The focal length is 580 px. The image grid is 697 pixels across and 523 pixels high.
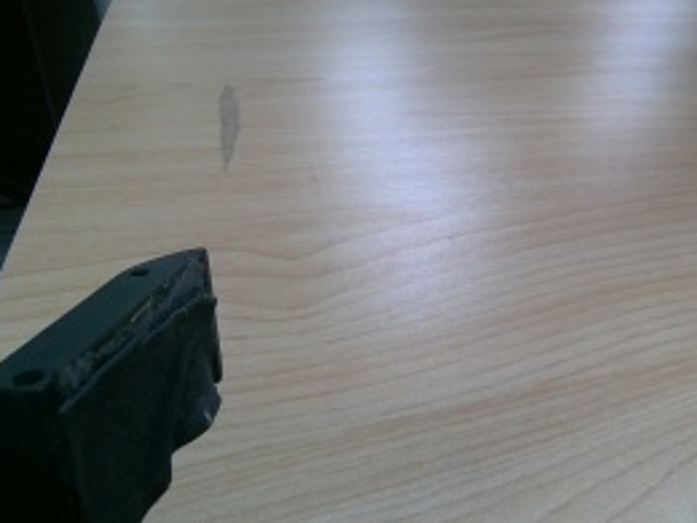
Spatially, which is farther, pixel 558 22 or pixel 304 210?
pixel 558 22

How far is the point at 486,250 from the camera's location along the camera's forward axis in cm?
20.7

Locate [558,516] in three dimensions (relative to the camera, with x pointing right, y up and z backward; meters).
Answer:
(0.048, -0.059, -0.128)

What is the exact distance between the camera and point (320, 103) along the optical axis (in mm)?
308

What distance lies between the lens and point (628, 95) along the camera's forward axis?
0.321 metres

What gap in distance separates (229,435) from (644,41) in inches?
16.05

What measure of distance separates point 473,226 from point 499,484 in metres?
0.108

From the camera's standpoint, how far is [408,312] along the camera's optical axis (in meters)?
0.183

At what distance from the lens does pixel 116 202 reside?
23.6cm

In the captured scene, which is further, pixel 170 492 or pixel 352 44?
pixel 352 44

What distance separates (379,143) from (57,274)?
14.1cm

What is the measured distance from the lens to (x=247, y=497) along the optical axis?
137 millimetres

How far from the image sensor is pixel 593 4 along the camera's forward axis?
476 millimetres

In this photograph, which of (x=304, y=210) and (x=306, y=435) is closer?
(x=306, y=435)

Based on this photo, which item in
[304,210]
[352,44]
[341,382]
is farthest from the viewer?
[352,44]

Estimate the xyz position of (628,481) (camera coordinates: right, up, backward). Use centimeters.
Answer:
(6.8, -5.4, -13.3)

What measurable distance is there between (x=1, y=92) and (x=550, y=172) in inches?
49.72

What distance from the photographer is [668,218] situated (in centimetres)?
22.2

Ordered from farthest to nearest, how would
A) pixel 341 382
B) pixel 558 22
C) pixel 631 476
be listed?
pixel 558 22 → pixel 341 382 → pixel 631 476

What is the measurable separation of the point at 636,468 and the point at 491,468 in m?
0.037

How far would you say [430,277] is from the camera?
0.196m

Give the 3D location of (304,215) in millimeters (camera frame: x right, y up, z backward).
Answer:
(-16, 17, -227)

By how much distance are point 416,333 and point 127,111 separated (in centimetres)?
20.1
